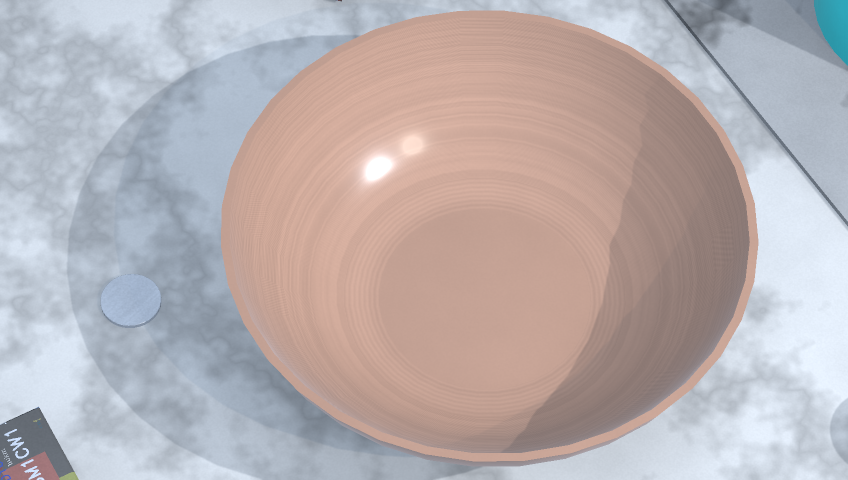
**Let me know the depth of the coin at pixel column 130, row 301. Use mm.**
984

**What's the camera depth reading for the point at column 459, row 308, in mm?**
983

**Tell me the distance from the viewpoint to the bowl at pixel column 489, row 237. Use mm.**
999

**How much distance separates the camera from the point at column 27, row 242, in mm?**
999

**How far back from the lens is the point at column 512, row 295, in mm?**
986

**Camera distance of the point at column 304, row 201, in mm?**
986

